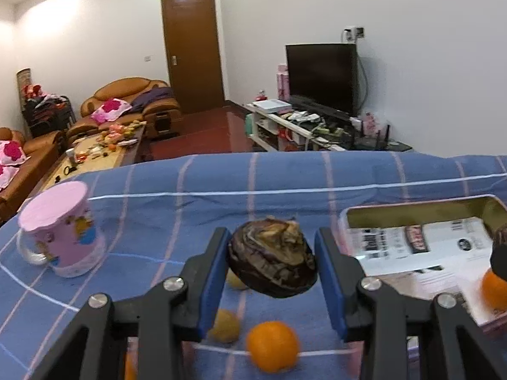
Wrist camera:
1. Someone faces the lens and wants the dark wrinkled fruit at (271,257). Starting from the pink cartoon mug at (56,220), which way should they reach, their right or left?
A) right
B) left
B)
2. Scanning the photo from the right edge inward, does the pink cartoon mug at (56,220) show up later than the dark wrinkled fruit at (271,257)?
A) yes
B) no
A)
